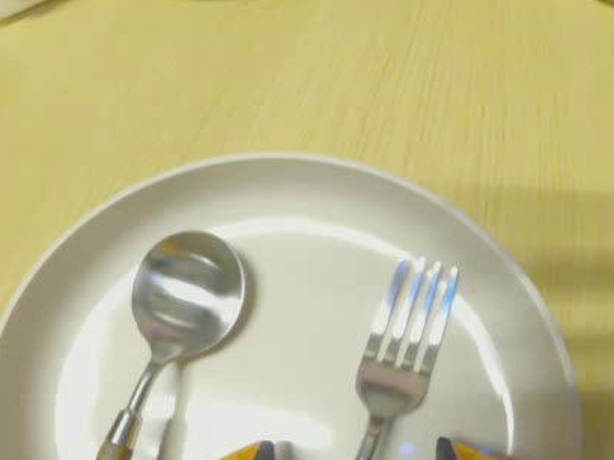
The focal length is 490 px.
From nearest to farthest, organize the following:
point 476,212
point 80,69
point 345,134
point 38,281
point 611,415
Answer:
point 611,415 → point 38,281 → point 476,212 → point 345,134 → point 80,69

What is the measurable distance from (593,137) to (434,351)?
0.16 metres

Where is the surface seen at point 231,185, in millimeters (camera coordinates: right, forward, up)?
(-31, 197, 21)

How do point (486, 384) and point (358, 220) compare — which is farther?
point (358, 220)

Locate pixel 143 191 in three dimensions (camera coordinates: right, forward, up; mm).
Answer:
(-65, 190, 18)

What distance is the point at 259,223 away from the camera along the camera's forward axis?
7.93 inches

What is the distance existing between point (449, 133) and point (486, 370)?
5.24 inches

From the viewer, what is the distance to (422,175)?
0.22 metres

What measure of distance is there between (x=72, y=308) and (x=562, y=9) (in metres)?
0.35

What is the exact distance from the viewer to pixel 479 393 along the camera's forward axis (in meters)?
0.16

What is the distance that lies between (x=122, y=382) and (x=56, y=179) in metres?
0.14

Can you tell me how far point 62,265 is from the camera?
0.598 ft

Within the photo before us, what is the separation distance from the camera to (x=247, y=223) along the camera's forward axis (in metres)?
0.20

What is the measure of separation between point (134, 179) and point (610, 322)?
9.18 inches

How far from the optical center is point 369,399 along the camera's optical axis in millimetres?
160

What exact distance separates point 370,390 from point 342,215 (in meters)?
0.08

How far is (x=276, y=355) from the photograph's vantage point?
178mm

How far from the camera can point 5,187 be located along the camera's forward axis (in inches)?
9.93

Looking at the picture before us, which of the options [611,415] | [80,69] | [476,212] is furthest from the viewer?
[80,69]

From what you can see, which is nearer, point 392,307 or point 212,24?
point 392,307

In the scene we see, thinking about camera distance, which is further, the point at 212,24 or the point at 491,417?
the point at 212,24

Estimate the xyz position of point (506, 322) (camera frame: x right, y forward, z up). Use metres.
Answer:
(0.070, 0.162, -0.037)

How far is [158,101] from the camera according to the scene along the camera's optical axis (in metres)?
0.27
